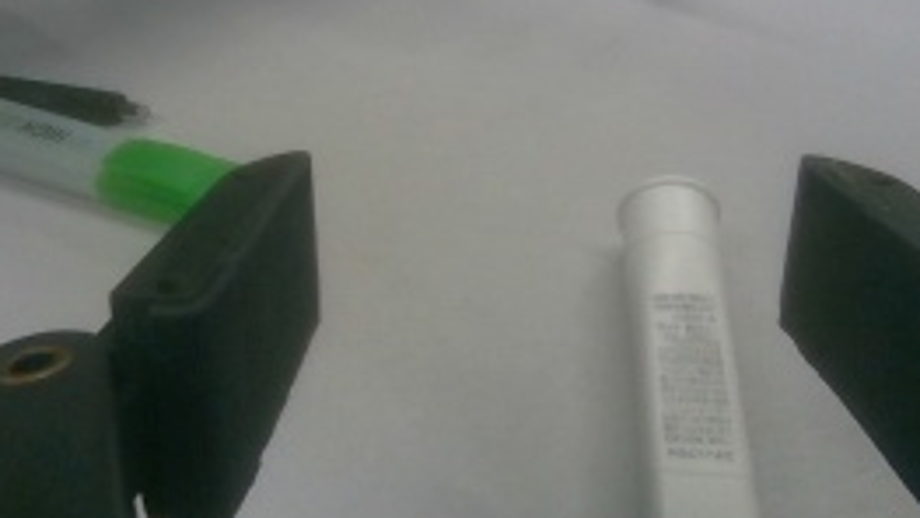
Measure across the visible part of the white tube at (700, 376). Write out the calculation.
Physical size ~ 1.9 cm
Opposite edges: (641, 382), (736, 373)
Size in pixels = sqrt((736 - 641)**2 + (382 - 373)**2) = 95 px
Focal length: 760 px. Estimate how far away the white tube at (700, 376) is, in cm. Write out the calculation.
Distance from the camera = focal length * physical size / size in pixels = 760 * 1.9 / 95 = 15.2 cm
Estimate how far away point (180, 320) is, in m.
0.065
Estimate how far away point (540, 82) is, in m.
0.276
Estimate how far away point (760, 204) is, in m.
0.222
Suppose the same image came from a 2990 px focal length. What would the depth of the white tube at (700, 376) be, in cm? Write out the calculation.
Distance from the camera = focal length * physical size / size in pixels = 2990 * 1.9 / 95 = 59.8 cm
